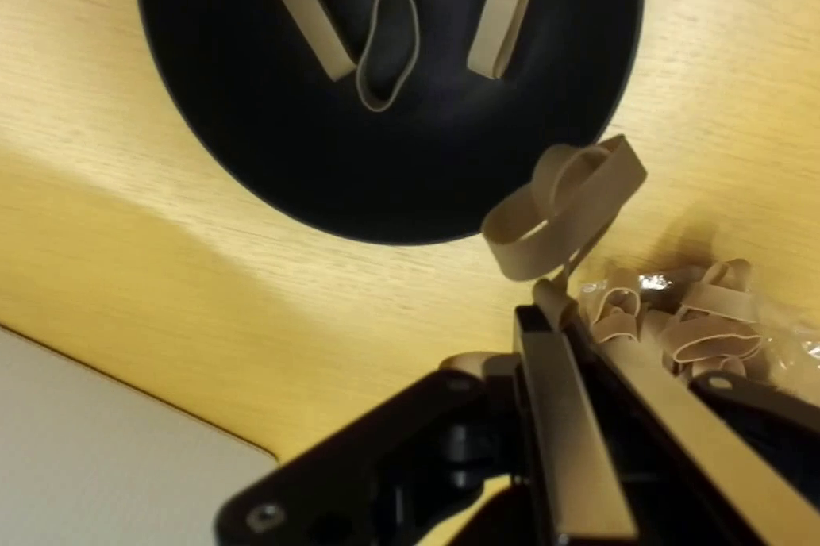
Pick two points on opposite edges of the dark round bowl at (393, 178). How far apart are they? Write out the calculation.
Physical size ≈ 16.4 cm
Edges: (179, 109), (614, 109)
Size in the image = 614 − 179 = 435 px
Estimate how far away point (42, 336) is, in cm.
38.8
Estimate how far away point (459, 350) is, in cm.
36.5
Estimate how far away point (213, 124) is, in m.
0.234
